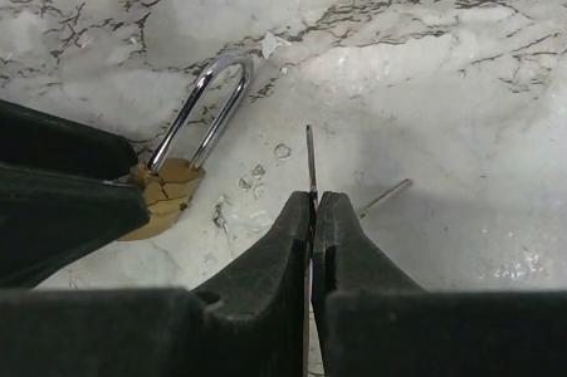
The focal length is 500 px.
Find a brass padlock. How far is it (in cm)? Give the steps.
Position in the image: (167, 181)
Opposite edges: (131, 241), (231, 55)
Span in the image = sqrt((231 - 131)^2 + (241 - 55)^2) = 211 px
Actual span: about 7.8 cm
Depth = focal length * actual span / span in the image = 500 * 7.8 / 211 = 18.5 cm
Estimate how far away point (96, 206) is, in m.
0.142
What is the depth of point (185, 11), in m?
0.179
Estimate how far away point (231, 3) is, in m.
0.174
